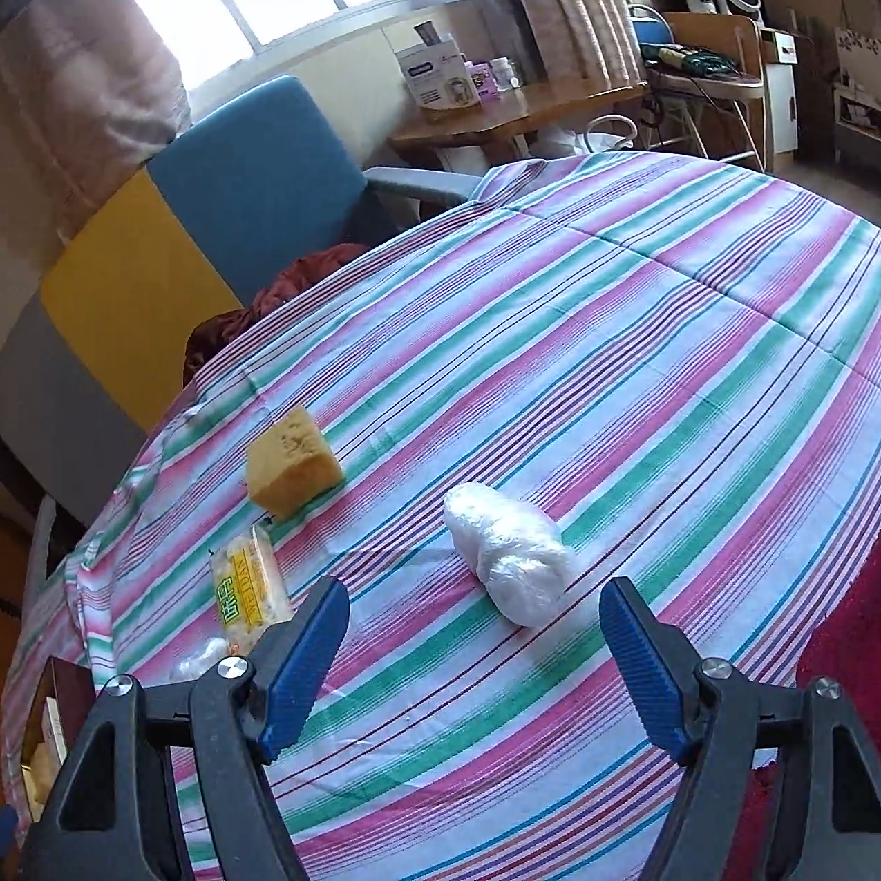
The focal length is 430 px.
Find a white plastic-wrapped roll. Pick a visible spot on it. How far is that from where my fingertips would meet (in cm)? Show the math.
Where the fingertips would meet: pixel (476, 581), depth ~ 12.9 cm
White plastic-wrapped roll: pixel (508, 550), depth ~ 16.9 cm
Ahead = object depth - fingertip depth = 16.9 - 12.9 = 4.0 cm
Right of the fingertips ~ 1.3 cm
Down from the fingertips ~ -0.2 cm
Distance = sqrt(ahead**2 + right**2 + down**2) = sqrt(4.0**2 + 1.3**2 + (-0.2)**2) = 4.2 cm
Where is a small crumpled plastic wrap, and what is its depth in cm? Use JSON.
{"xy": [200, 657], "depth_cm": 19.4}
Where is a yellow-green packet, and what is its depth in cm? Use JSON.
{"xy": [250, 586], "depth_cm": 22.7}
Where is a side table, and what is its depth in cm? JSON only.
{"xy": [517, 118], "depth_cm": 61.3}
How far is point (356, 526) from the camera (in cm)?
25.0
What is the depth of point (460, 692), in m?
0.174
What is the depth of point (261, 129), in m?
0.589
